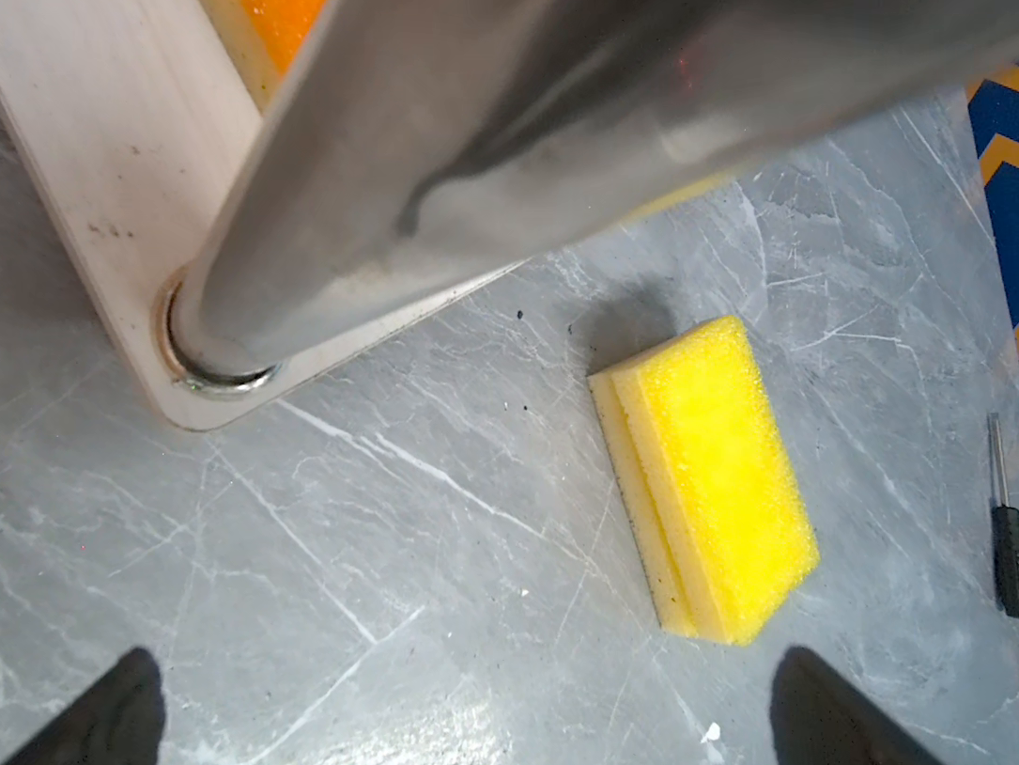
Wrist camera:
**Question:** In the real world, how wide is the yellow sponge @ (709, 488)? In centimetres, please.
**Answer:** Roughly 7.8 centimetres.

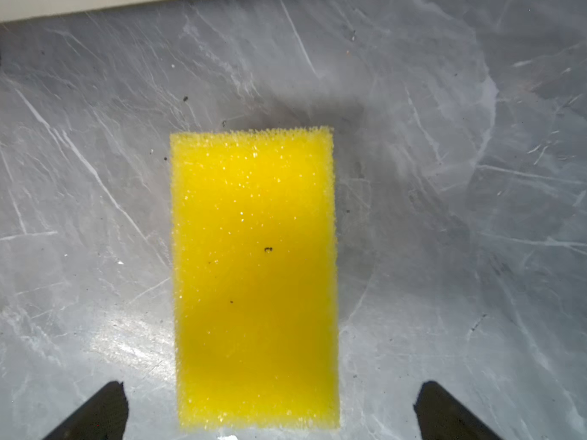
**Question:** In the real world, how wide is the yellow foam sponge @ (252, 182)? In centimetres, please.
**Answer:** Roughly 6.9 centimetres.

